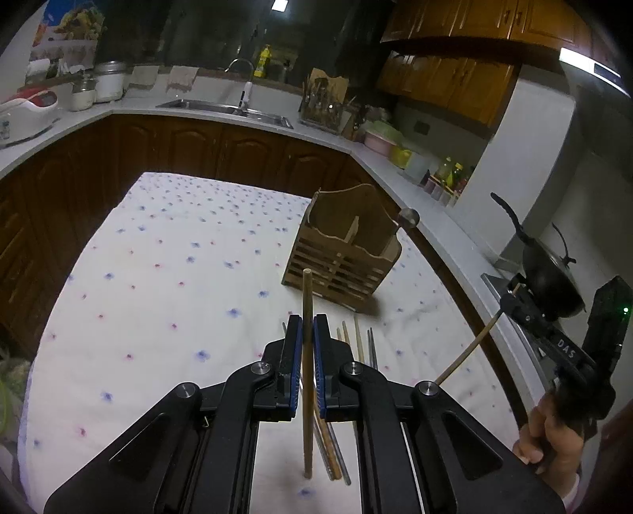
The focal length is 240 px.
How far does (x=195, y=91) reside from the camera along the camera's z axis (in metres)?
1.309

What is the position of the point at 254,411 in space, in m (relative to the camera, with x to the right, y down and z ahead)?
(-0.015, 0.045, 0.061)

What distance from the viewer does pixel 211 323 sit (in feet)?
0.976

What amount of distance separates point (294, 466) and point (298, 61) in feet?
6.924

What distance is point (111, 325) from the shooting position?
229 millimetres

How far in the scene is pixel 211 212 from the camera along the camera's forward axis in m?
0.480

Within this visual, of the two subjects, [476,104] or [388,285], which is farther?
[476,104]

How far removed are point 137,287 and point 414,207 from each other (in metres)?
0.872

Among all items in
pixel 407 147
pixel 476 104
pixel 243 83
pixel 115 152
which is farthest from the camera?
pixel 407 147

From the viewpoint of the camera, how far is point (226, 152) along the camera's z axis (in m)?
1.185

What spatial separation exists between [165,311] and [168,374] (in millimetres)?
90

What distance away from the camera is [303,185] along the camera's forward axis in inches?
55.32

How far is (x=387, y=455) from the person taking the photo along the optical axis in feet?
0.131

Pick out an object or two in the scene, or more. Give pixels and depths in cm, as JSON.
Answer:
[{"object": "flowered tablecloth", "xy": [166, 277], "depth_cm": 32.2}]

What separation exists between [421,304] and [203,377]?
0.437m

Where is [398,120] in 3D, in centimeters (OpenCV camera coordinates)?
(79.2, -117.4, 171.4)

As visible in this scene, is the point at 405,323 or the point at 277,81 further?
the point at 277,81

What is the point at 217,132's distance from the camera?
1.103m
